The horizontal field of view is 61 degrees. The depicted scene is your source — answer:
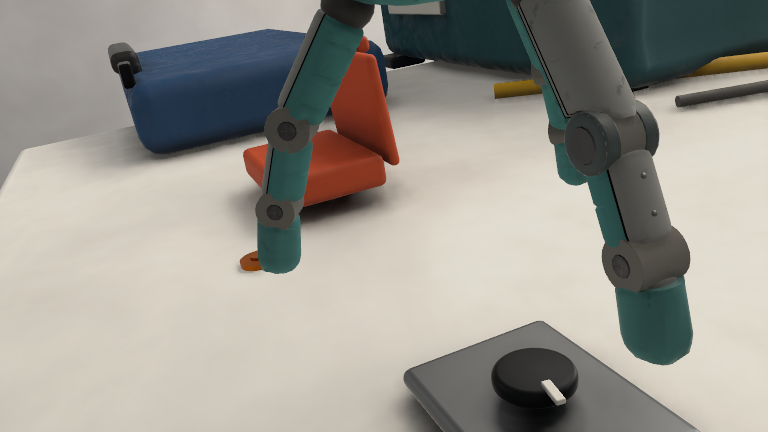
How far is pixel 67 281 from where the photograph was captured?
0.630m

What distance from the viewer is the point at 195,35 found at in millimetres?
3058

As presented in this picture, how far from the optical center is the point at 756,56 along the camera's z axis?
1.018 meters

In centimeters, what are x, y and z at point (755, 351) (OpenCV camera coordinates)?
(21.4, 7.8, 37.8)

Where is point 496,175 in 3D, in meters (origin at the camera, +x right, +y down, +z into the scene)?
(0.126, -0.045, 0.735)

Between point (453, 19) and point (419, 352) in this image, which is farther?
point (453, 19)

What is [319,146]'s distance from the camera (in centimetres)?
76.2

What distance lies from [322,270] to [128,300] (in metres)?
0.171

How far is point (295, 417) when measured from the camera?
384 millimetres

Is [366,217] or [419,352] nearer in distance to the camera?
[419,352]

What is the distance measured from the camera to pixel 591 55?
0.695 feet

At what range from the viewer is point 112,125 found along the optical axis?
3029mm

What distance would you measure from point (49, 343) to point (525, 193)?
0.453 m

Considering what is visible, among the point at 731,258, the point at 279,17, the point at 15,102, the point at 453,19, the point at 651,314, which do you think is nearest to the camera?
the point at 651,314

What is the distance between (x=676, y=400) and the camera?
0.349 metres

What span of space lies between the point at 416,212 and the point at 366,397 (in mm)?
299

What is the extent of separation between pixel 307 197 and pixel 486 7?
737 mm

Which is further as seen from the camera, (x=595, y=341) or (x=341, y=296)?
(x=341, y=296)

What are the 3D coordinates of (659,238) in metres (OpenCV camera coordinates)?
(0.088, 0.007, 0.210)

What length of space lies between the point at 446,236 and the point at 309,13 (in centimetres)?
285.6

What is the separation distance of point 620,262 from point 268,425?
0.244 m

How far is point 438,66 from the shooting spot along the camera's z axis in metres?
1.518

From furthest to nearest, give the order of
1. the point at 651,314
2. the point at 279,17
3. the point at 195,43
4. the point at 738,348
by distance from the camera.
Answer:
1. the point at 279,17
2. the point at 195,43
3. the point at 738,348
4. the point at 651,314
